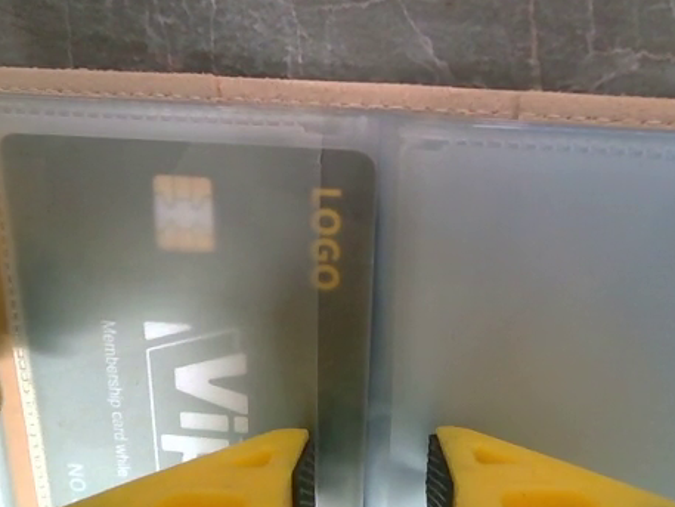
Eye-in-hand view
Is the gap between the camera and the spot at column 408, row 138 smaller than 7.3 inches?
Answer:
Yes.
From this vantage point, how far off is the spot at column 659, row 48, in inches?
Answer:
Approximately 2.8 inches.
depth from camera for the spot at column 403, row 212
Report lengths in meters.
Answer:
Approximately 0.079 meters.
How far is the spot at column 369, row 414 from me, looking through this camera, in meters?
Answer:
Approximately 0.090 meters.
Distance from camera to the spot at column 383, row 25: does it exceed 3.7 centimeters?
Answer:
Yes.
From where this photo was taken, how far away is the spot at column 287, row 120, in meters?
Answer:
Approximately 0.082 meters.
